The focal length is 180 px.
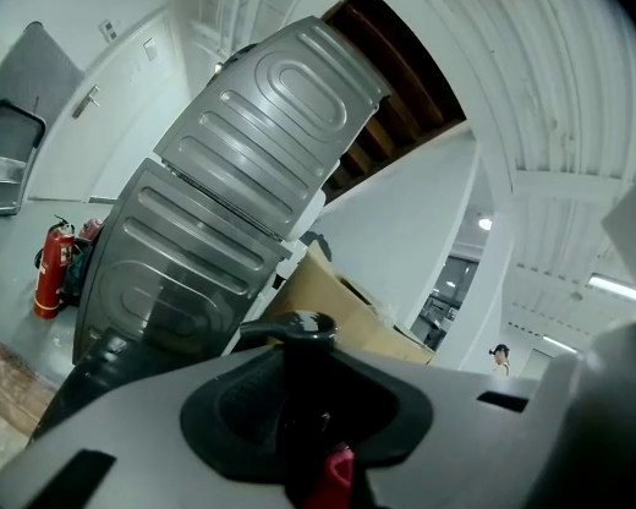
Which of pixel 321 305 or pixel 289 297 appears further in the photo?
pixel 289 297

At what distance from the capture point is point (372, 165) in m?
1.682

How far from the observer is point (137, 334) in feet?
1.287

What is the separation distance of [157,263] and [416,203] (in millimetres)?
1529

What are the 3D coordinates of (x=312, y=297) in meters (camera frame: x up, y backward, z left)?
(-0.156, -0.651, 0.019)

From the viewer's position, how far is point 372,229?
150.0 centimetres

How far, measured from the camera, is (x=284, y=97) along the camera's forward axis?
461 mm

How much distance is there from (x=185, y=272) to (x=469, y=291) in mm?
2012

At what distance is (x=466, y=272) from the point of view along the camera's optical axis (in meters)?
4.714

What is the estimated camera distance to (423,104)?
111.8 cm

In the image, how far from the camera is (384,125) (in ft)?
4.523

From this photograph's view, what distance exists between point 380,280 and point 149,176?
1.254m

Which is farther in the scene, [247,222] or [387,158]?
[387,158]

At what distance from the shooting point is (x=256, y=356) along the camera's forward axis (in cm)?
8.1

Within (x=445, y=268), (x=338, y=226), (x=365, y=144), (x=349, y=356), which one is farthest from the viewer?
(x=445, y=268)

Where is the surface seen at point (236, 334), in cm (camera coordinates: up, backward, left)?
(-27.5, -56.1, 27.4)

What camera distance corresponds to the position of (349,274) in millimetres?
1427

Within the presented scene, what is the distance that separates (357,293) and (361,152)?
1.376 metres

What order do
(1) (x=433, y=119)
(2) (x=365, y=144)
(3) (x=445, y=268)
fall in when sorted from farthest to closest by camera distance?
(3) (x=445, y=268) → (2) (x=365, y=144) → (1) (x=433, y=119)

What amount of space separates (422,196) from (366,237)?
1.780ft

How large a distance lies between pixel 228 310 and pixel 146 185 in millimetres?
436

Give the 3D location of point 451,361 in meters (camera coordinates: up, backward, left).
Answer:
(-0.865, -1.218, -1.112)

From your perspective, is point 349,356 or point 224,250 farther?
point 224,250
